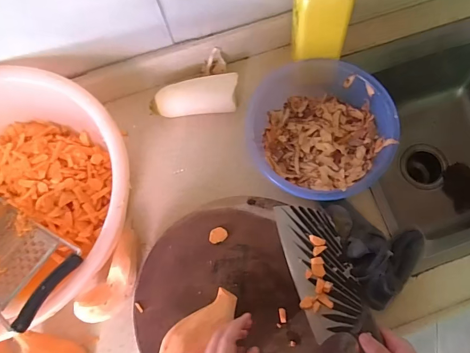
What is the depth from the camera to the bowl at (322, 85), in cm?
57.6
